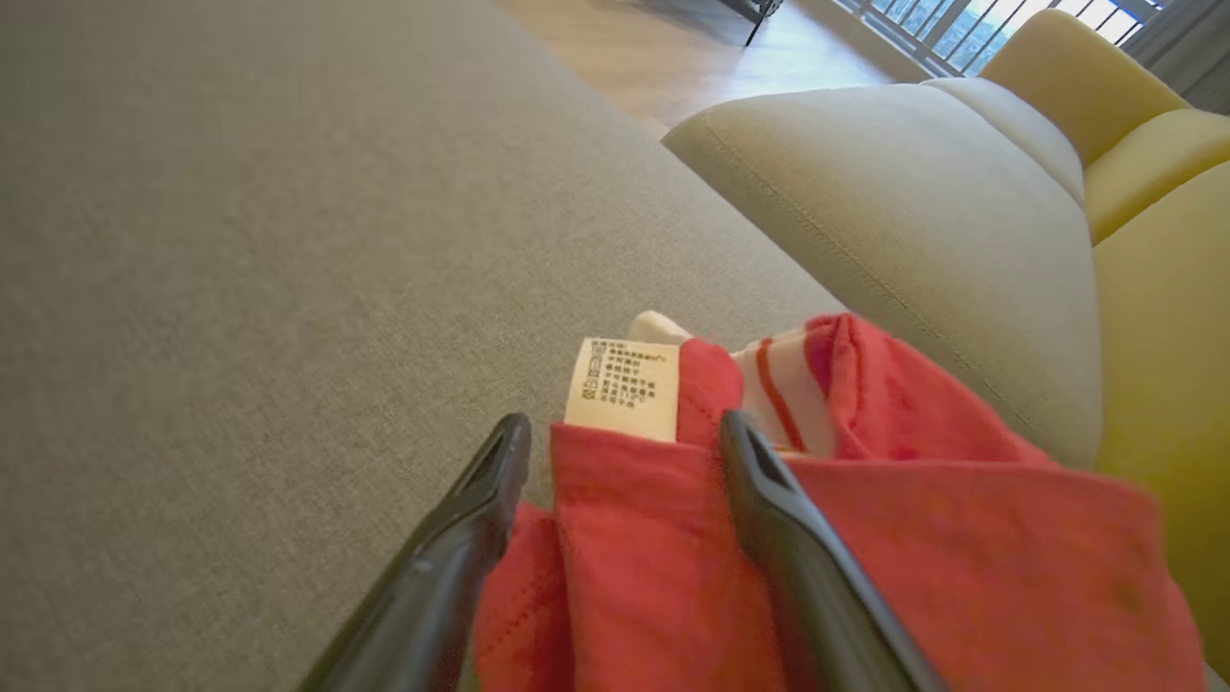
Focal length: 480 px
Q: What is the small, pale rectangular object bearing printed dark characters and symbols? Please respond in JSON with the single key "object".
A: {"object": "care label"}
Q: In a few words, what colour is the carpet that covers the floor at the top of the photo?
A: The floor is bare wood, not carpeted.
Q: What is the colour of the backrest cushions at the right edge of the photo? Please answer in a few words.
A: Yellow.
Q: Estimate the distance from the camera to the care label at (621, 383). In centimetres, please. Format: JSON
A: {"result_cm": 11.3}
